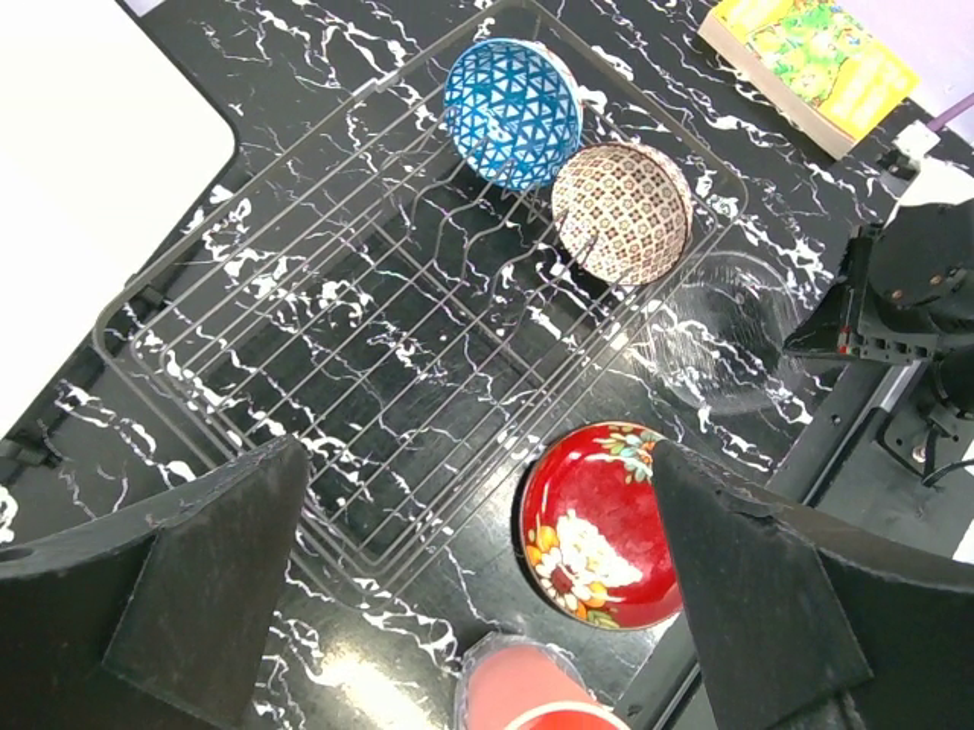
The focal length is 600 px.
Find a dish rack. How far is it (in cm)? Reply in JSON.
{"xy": [376, 304], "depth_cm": 49.9}
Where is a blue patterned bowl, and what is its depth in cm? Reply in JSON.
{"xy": [512, 102], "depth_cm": 45.1}
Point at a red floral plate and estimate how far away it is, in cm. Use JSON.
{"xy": [594, 540], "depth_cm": 47.1}
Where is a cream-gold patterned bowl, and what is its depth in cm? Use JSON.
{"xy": [620, 193], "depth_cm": 44.2}
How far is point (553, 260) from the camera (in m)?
0.53
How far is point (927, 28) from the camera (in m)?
0.59
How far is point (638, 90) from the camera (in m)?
0.58
